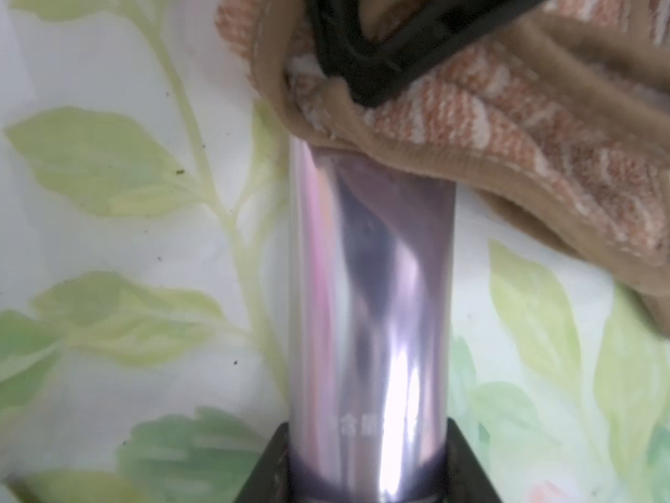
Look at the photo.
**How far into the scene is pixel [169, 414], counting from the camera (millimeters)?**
100mm

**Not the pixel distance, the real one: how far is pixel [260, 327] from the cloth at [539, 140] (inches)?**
3.1in

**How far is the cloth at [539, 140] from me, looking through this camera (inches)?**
2.8in

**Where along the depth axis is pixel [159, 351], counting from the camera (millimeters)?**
101mm

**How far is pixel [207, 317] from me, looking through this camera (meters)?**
0.101m

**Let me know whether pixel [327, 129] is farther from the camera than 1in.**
yes

